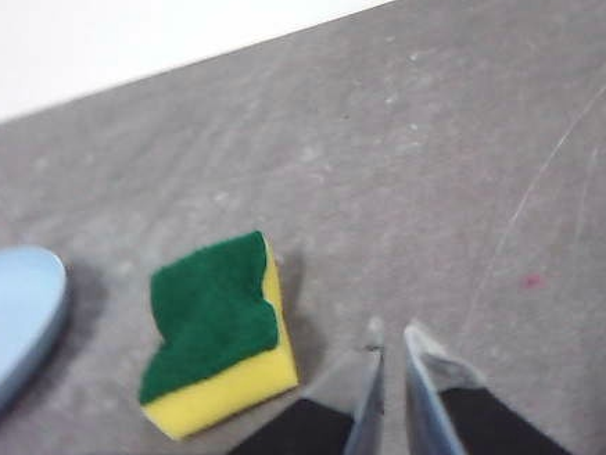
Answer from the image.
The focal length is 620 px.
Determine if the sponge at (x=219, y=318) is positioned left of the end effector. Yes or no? Yes.
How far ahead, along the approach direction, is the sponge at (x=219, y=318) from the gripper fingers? 15.0cm.
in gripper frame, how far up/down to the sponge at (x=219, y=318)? 8.1cm down.
